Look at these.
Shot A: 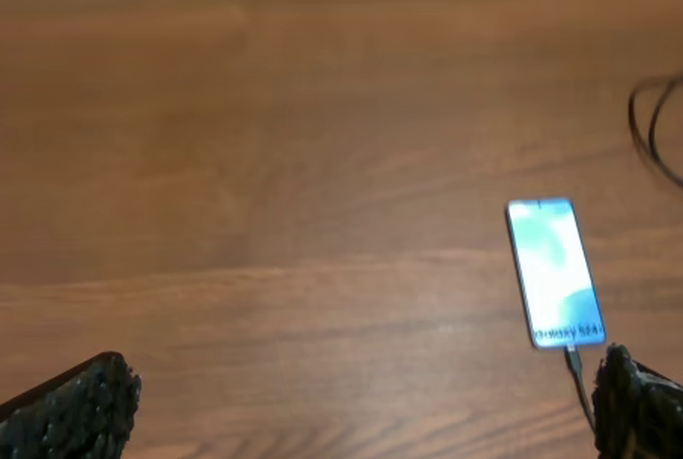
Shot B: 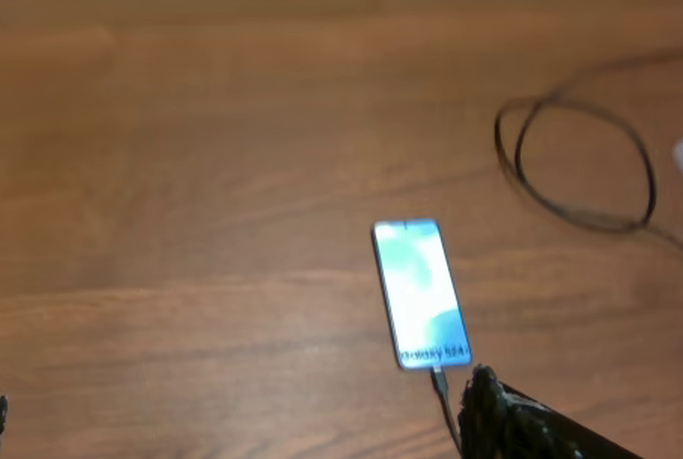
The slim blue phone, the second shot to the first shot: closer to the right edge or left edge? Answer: right edge
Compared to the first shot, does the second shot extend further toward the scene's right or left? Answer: right
